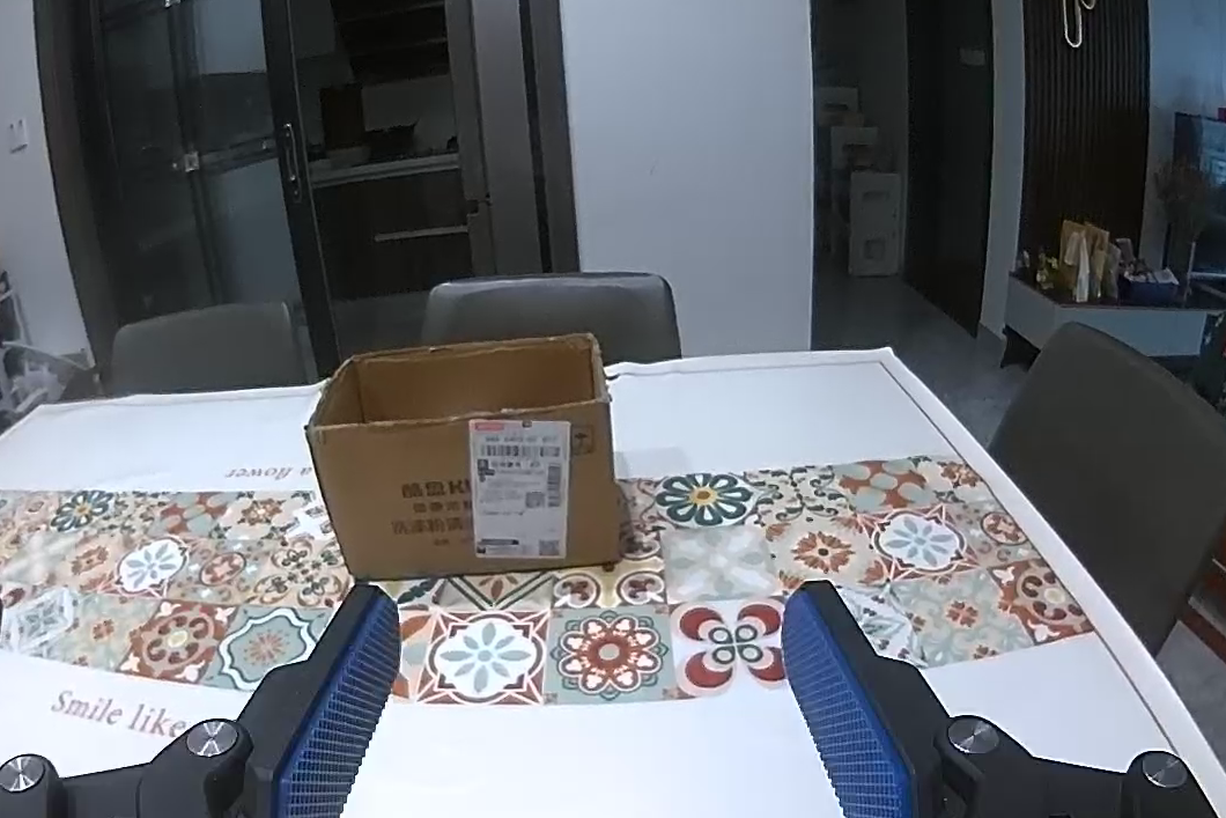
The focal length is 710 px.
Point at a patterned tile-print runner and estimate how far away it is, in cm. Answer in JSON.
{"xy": [202, 587], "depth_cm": 57.6}
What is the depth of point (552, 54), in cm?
153.3
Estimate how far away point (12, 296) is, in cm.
174.6
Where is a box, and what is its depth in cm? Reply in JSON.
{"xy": [452, 456], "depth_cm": 52.7}
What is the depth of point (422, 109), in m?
3.669
